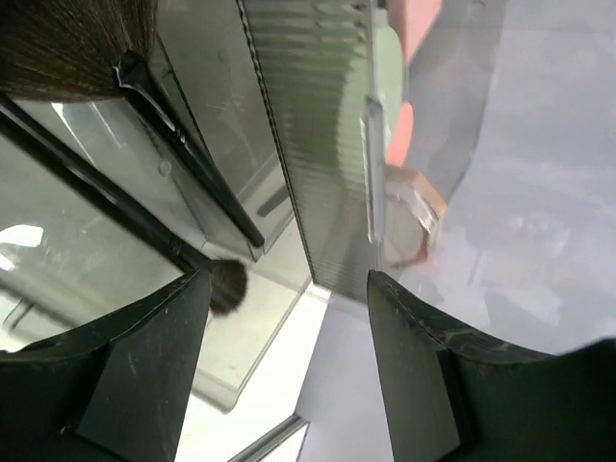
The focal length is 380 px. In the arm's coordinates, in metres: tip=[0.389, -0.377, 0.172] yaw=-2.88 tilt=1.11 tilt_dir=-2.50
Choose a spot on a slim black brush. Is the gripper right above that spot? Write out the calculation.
Slim black brush: pixel (20, 129)
Spot straight below the gripper: (145, 229)
Offset right in the picture: about -0.037 m
Offset up in the picture: about 0.058 m
Picture right, in the arm's axes = (cos(yaw), sin(yaw)) = (cos(-2.88), sin(-2.88)) = (-0.966, -0.259)
Picture up, in the arm's axes = (-sin(yaw), cos(yaw)) = (0.259, -0.966)
Move = offset right * picture right + offset up * picture up = -0.037 * (-0.966, -0.259) + 0.058 * (0.259, -0.966) = (0.051, -0.046) m
New position = tip + move = (0.389, -0.377) + (0.051, -0.046) = (0.440, -0.423) m
Distance to move = sqrt(0.051^2 + (-0.046)^2) = 0.069 m
Lined up (within 0.02 m)? 0.069 >= 0.02, so no
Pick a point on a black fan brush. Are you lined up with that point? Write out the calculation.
Black fan brush: pixel (67, 50)
Spot straight below the gripper: (145, 229)
Offset right in the picture: about -0.015 m
Offset up in the picture: about 0.080 m
Picture right, in the arm's axes = (cos(yaw), sin(yaw)) = (cos(-2.88), sin(-2.88)) = (-0.966, -0.259)
Picture up, in the arm's axes = (-sin(yaw), cos(yaw)) = (0.259, -0.966)
Move = offset right * picture right + offset up * picture up = -0.015 * (-0.966, -0.259) + 0.080 * (0.259, -0.966) = (0.035, -0.073) m
New position = tip + move = (0.389, -0.377) + (0.035, -0.073) = (0.424, -0.450) m
Distance to move = sqrt(0.035^2 + (-0.073)^2) = 0.081 m
Lined up (within 0.02 m)? 0.081 >= 0.02, so no
